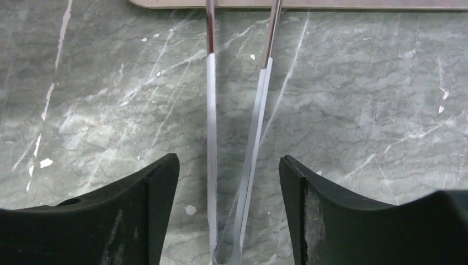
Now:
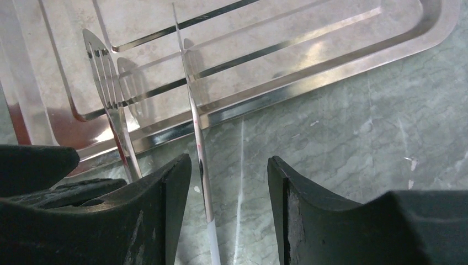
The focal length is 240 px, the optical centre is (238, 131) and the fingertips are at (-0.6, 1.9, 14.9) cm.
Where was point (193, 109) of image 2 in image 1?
out of view
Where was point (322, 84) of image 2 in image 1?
[382, 6]
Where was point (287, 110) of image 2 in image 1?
[346, 23]
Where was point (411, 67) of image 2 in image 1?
[455, 24]
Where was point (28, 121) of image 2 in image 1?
out of view
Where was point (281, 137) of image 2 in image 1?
[337, 40]
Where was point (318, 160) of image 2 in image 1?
[364, 66]
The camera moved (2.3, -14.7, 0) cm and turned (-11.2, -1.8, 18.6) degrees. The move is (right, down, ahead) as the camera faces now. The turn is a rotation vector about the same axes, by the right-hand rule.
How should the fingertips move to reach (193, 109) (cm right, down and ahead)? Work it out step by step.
In image 1: out of view, so can't triangulate
Depth by eye ~ 18.6 cm
Right of the camera = (x - centre x) * depth / focal length = (193 - 238) * 18.6 / 240 = -3.5 cm
Down from the camera = (y - centre y) * depth / focal length = (109 - 131) * 18.6 / 240 = -1.7 cm
From the fingertips = (right, down, depth) - fingertips = (-3.5, -1.7, 18.6) - (-0.6, 1.9, 14.9) = (-2.9, -3.6, 3.7) cm
Between the fingers? no
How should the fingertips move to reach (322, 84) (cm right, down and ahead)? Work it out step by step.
In image 1: (382, 6)
Lens distortion: small
With the camera's turn undone = (382, 6) rotated by (11.2, 1.8, -18.6) degrees = (352, -115)
Disparity in y = -115 - 84 = -199 px
Pixels from centre = -115 - 131 = -246 px
Depth = (focal length * move down - pixels from centre * move ahead) / disparity = (240 * (-14.7) - (-246) * 0) / (-199) = (-3528 - 0) / (-199) = -3528 / (-199) = 17.7 cm
Right of the camera = (x - centre x) * depth / focal length = (322 - 238) * 17.7 / 240 = 6.2 cm
Down from the camera = (y - centre y) * depth / focal length = (84 - 131) * 17.7 / 240 = -3.5 cm
From the fingertips = (right, down, depth) - fingertips = (6.2, -3.5, 17.7) - (-0.6, 1.9, 14.9) = (6.8, -5.4, 2.8) cm
Between the fingers? no
